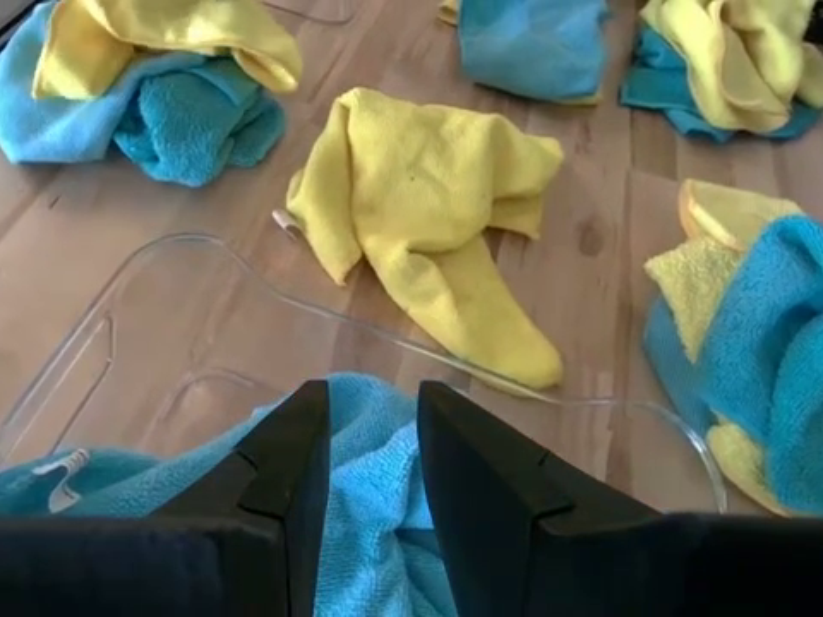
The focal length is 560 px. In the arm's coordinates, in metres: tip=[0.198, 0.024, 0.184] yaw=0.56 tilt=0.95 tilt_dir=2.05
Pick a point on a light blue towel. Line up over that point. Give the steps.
Light blue towel: at (381, 566)
Where the gripper would land: (310, 576)
Gap right in the picture ≈ 0.027 m
Gap up in the picture ≈ -0.004 m
Picture right, in the arm's axes = (cos(yaw), sin(yaw)) = (cos(0.56), sin(0.56)) = (0.847, 0.531)
Picture up, in the arm's axes = (-sin(yaw), cos(yaw)) = (-0.531, 0.847)
Move = gap right × picture right + gap up × picture up = 0.027 × (0.847, 0.531) + (-0.004) × (-0.531, 0.847) = (0.025, 0.011) m
Target = tip + move = (0.198, 0.024) + (0.025, 0.011) = (0.223, 0.035) m
Distance to move = √(0.025² + 0.011²) = 0.027 m
Lined up before moving (within 0.02 m)? 0.027 ≥ 0.02, so no
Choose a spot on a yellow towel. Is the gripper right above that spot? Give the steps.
Yellow towel: at (422, 173)
Where the gripper would land: (310, 576)
Gap right in the picture ≈ 0.070 m
Gap up in the picture ≈ 0.247 m
Picture right, in the arm's axes = (cos(yaw), sin(yaw)) = (cos(0.56), sin(0.56)) = (0.847, 0.531)
Picture up, in the arm's axes = (-sin(yaw), cos(yaw)) = (-0.531, 0.847)
Move = gap right × picture right + gap up × picture up = 0.070 × (0.847, 0.531) + 0.247 × (-0.531, 0.847) = (-0.072, 0.246) m
Target = tip + move = (0.198, 0.024) + (-0.072, 0.246) = (0.126, 0.270) m
Distance to move = √((-0.072)² + 0.246²) = 0.256 m
Lined up (within 0.02 m)? 0.256 ≥ 0.02, so no
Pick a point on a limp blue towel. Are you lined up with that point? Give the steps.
Limp blue towel: at (201, 125)
Where the gripper would land: (310, 576)
Gap right in the picture ≈ -0.081 m
Gap up in the picture ≈ 0.259 m
Picture right, in the arm's axes = (cos(yaw), sin(yaw)) = (cos(0.56), sin(0.56)) = (0.847, 0.531)
Picture up, in the arm's axes = (-sin(yaw), cos(yaw)) = (-0.531, 0.847)
Move = gap right × picture right + gap up × picture up = -0.081 × (0.847, 0.531) + 0.259 × (-0.531, 0.847) = (-0.206, 0.176) m
Target = tip + move = (0.198, 0.024) + (-0.206, 0.176) = (-0.008, 0.200) m
Distance to move = √((-0.206)² + 0.176²) = 0.271 m
Lined up (within 0.02 m)? 0.271 ≥ 0.02, so no
